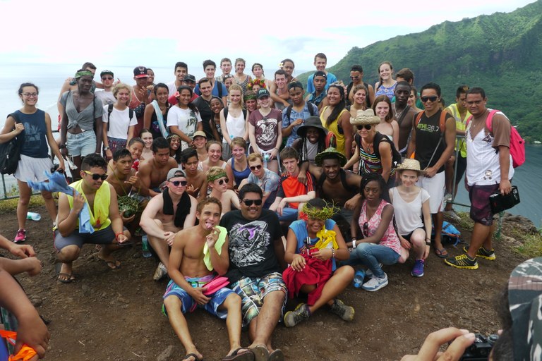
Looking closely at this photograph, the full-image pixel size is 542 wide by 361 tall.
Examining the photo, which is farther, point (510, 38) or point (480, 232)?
point (510, 38)

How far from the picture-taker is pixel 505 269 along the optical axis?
5383mm

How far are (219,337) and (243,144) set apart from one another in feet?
9.35

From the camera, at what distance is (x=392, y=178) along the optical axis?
5.55 metres

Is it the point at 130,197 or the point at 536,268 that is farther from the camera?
the point at 130,197

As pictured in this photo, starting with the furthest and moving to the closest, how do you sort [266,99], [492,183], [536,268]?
1. [266,99]
2. [492,183]
3. [536,268]

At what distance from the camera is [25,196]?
5.96m

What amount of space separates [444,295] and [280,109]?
14.4 feet

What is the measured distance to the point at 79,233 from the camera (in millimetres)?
4891

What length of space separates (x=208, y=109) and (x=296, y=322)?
4437 mm

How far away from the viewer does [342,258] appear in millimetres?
4266

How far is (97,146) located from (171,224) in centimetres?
243

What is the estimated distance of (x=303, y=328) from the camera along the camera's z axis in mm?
4078

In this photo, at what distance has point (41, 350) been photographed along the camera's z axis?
82.2 inches

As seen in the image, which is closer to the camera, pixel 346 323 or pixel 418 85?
pixel 346 323

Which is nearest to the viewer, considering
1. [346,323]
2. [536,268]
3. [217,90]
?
[536,268]

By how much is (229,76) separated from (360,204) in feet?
16.2

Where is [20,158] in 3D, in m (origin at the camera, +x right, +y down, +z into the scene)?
(-3.83, -0.33, 5.76)

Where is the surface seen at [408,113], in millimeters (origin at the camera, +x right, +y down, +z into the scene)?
(2155, -1042, 5898)

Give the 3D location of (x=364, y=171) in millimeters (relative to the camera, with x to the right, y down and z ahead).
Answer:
(1389, -131, 5609)

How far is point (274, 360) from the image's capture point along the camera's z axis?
329 centimetres

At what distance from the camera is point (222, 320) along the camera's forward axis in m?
4.17

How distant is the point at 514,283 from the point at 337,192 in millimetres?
4137
